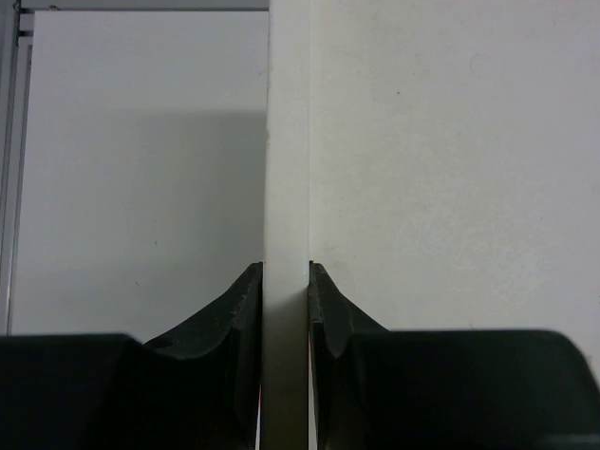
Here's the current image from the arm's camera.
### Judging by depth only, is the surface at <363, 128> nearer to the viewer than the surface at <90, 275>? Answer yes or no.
yes

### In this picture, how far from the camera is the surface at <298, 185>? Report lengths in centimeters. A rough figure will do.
The surface at <298, 185> sits about 13 centimetres away.

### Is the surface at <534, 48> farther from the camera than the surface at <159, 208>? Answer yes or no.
no

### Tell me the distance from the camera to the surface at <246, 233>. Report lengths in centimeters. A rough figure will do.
The camera is 39 centimetres from the surface at <246, 233>.

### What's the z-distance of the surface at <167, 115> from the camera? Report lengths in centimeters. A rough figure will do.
The camera is 41 centimetres from the surface at <167, 115>.

